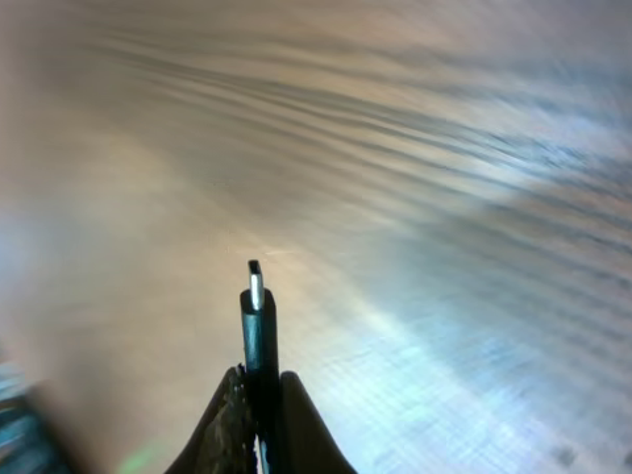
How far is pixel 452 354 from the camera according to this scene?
148 millimetres

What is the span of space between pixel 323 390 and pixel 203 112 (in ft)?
0.422

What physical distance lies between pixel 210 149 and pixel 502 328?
0.128 m

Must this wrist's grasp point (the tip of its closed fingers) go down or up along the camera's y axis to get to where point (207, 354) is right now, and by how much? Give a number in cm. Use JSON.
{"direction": "down", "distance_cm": 2.8}

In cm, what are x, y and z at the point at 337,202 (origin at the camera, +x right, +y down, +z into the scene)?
(0.7, -1.2, 15.4)

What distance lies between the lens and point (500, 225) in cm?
12.8

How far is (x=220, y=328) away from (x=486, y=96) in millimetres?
155

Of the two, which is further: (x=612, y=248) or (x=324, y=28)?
(x=324, y=28)

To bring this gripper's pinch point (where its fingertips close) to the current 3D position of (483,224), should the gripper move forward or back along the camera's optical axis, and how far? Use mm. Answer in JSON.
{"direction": "forward", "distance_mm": 36}

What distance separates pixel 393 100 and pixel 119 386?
274 mm

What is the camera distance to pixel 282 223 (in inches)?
6.69

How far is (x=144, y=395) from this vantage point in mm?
277

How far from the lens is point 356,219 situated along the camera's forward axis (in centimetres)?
15.2

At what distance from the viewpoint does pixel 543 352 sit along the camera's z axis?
0.434 feet

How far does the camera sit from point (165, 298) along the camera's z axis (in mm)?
230

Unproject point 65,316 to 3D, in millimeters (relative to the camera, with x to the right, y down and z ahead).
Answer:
(-193, 62, 311)

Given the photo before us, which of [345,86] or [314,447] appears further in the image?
[345,86]

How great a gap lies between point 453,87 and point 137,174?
0.157m

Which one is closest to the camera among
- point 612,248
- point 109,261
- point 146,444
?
point 612,248

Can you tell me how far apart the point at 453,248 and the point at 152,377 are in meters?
0.212

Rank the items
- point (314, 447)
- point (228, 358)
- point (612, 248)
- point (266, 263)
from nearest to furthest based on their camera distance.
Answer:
point (314, 447)
point (612, 248)
point (266, 263)
point (228, 358)

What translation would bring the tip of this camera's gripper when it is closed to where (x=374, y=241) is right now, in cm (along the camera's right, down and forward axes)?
(3.0, -3.3, 5.6)

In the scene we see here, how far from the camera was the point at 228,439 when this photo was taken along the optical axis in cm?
6.0

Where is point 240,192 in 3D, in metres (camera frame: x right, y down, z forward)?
(-0.032, -0.018, 0.177)

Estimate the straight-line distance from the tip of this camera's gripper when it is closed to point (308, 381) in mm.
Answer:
98

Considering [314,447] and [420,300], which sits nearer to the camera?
[314,447]

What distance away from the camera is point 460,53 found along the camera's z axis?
0.393 feet
